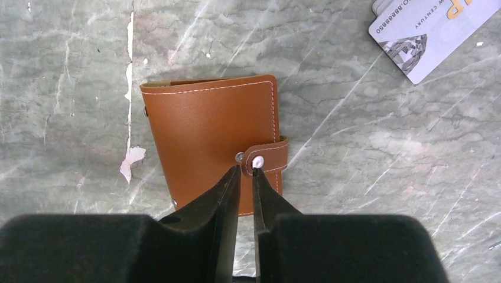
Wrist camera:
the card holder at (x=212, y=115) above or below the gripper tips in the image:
above
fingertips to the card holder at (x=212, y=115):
1.5 inches
